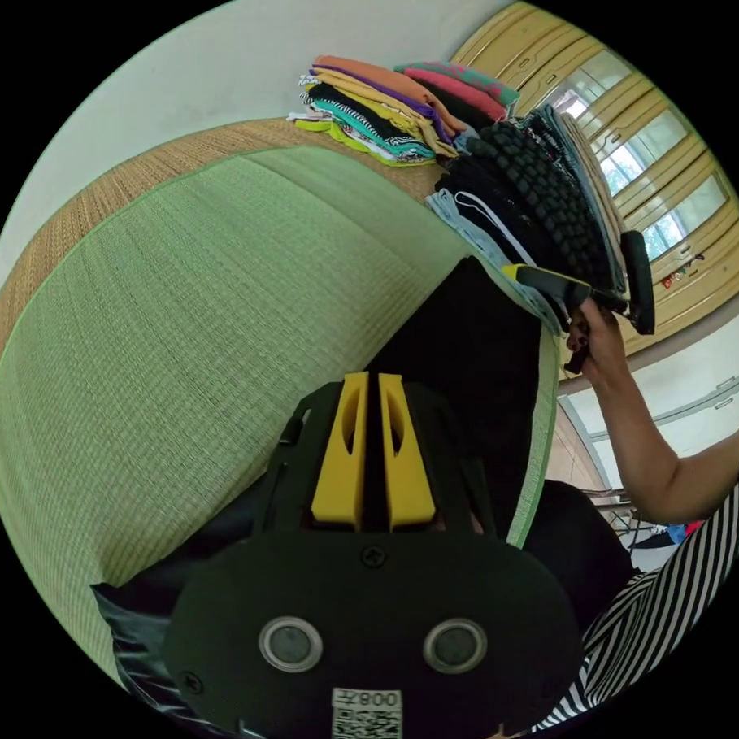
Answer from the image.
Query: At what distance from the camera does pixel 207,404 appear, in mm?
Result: 115 mm
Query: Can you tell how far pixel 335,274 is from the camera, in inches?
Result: 7 in
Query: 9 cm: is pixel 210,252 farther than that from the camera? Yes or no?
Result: yes
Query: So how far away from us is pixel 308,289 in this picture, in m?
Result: 0.17 m
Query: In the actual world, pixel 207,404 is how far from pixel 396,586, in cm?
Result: 13 cm
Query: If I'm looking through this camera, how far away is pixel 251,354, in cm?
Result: 13 cm
